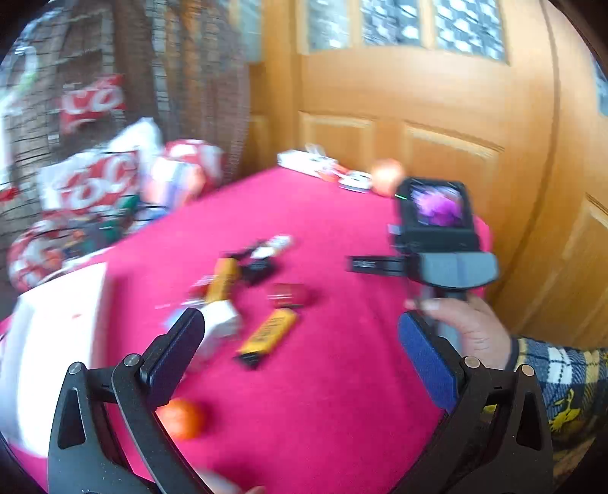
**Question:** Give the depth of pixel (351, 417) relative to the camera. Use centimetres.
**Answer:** 16.4

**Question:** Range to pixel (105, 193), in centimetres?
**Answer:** 59.7

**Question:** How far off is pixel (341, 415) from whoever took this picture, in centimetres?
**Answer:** 16.7

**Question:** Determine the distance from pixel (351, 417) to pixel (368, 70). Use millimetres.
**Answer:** 659

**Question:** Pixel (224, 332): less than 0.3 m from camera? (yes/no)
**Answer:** yes

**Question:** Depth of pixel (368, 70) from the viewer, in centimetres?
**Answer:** 43.7

